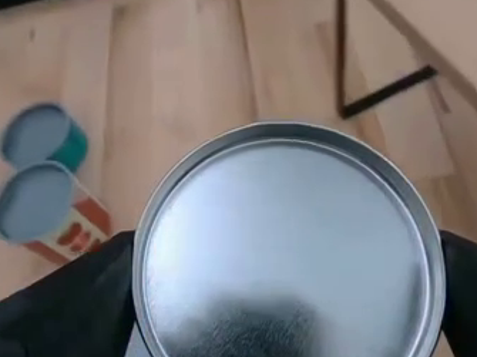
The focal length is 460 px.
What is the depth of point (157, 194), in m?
0.10
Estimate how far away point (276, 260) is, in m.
0.10
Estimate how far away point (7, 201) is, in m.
0.33
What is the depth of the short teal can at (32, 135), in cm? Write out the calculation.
Actual size ~ 7.2 cm
Opposite edges: (2, 134), (86, 138)
Apparent size = sqrt((86 - 2)**2 + (138 - 134)**2) = 84 px
Distance from the camera = focal length * actual size / apparent size = 460 * 7.2 / 84 = 39.4 cm
